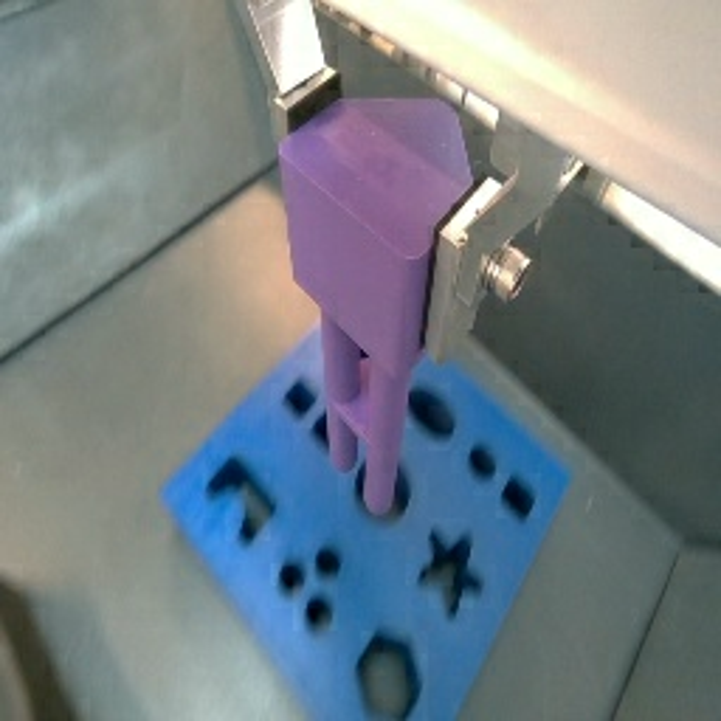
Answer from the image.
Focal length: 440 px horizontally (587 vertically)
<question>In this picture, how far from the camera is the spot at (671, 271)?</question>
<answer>11.5 in.</answer>
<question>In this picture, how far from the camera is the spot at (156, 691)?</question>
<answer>12.4 in.</answer>
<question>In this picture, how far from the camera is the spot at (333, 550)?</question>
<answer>12.4 in.</answer>
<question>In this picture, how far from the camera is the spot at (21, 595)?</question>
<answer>13.3 in.</answer>
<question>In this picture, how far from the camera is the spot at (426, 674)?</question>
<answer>11.1 in.</answer>
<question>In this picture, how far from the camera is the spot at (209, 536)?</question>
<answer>12.3 in.</answer>
